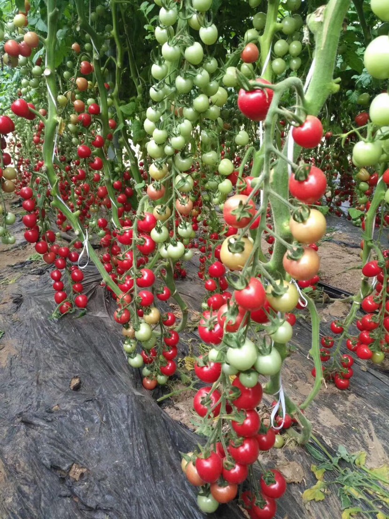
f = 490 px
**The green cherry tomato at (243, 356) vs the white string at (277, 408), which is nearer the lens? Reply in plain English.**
Measured from the camera, the closer of the green cherry tomato at (243, 356) and the white string at (277, 408) is the green cherry tomato.

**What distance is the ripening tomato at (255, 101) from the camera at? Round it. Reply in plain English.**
The ripening tomato at (255, 101) has a depth from the camera of 42 cm.

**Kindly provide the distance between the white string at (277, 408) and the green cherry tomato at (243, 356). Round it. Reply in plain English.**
The distance from the white string at (277, 408) to the green cherry tomato at (243, 356) is 18 cm.

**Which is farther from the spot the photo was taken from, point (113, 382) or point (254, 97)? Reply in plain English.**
Given point (113, 382) and point (254, 97), the farther one from the lens is point (113, 382).

